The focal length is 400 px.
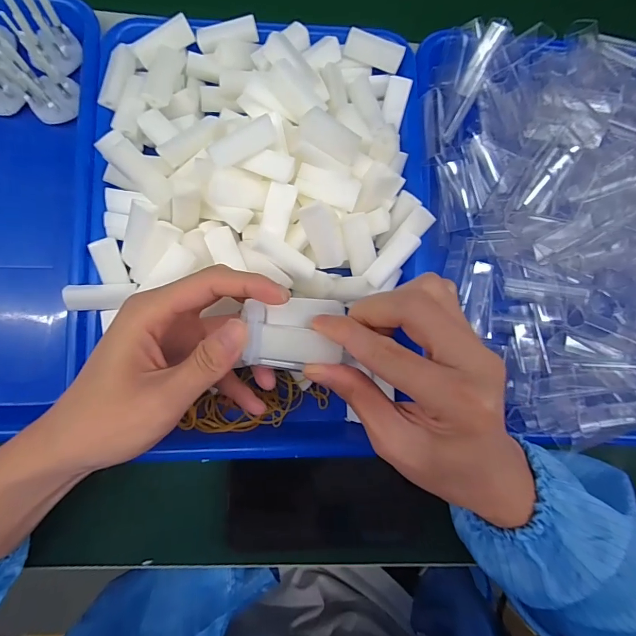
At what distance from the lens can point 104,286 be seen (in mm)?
272

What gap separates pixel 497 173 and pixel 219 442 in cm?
29.8

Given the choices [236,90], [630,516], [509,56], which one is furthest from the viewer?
[509,56]

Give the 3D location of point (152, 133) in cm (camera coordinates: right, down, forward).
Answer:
(-12.0, -13.4, 27.0)

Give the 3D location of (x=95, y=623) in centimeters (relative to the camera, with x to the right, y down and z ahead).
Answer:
(-15.1, 20.5, 27.5)

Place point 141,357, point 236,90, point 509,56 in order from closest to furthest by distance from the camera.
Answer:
point 141,357, point 236,90, point 509,56

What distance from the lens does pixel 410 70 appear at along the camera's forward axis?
12.27 inches

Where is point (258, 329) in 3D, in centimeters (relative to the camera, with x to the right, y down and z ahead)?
(-3.2, 0.5, 21.0)

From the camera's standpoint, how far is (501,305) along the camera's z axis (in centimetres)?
33.0

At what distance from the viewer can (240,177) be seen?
10.11 inches

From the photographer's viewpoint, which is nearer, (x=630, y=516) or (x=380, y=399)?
(x=380, y=399)

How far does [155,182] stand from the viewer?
256 millimetres

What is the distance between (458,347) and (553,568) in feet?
0.473

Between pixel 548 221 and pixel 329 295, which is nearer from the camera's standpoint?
pixel 329 295

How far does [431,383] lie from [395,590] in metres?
0.382

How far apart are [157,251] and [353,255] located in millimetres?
137

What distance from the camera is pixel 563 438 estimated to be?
0.312 meters

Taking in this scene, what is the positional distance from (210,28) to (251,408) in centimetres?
28.2

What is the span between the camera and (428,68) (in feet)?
1.051

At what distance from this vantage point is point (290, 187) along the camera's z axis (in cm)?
26.5

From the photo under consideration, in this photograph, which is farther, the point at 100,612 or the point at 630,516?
the point at 100,612

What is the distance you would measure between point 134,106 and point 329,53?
0.507 feet

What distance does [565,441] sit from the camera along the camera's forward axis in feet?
1.018
